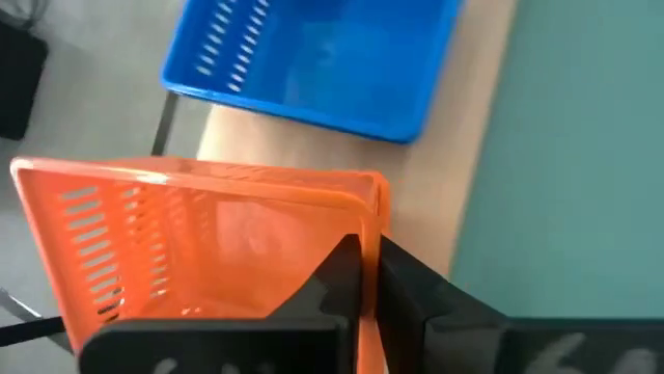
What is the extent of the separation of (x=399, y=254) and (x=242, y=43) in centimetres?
19.6

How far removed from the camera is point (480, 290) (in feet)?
0.676

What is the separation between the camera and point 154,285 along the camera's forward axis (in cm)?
17.6

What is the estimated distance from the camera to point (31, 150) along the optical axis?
1.808 m

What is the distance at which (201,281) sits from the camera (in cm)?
18.1

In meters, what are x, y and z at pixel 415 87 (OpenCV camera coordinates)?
(0.048, -0.061, 0.201)

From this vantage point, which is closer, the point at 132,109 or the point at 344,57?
the point at 344,57

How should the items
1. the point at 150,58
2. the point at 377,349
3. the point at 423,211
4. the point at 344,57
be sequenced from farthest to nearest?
the point at 150,58 → the point at 344,57 → the point at 423,211 → the point at 377,349

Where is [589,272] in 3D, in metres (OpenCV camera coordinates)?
(0.143, 0.046, 0.187)

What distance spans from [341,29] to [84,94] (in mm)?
2001

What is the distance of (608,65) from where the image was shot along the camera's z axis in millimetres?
199

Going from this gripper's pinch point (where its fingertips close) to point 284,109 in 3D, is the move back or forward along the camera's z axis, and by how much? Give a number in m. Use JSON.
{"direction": "forward", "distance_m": 0.047}

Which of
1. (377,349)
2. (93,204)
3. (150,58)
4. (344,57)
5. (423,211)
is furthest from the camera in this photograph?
(150,58)

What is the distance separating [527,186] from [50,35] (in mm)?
2561

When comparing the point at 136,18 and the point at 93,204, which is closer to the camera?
the point at 93,204

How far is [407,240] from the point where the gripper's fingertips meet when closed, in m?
0.082

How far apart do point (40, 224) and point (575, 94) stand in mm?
282

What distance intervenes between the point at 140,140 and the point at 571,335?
1745mm

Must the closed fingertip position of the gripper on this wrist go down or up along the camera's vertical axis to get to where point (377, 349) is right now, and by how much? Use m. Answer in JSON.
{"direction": "down", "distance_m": 0.026}

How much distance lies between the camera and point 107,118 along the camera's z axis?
5.300 ft

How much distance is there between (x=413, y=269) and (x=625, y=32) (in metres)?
0.226

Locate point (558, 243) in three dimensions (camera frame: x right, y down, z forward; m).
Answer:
(0.131, 0.031, 0.195)

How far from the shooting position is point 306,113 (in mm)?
153

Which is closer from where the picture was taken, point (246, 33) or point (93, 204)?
point (93, 204)

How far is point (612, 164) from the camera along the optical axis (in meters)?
0.191

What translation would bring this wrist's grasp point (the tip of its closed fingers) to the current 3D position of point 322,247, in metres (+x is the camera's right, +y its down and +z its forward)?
(-0.016, 0.008, 0.047)

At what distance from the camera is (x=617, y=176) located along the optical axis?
0.189 metres
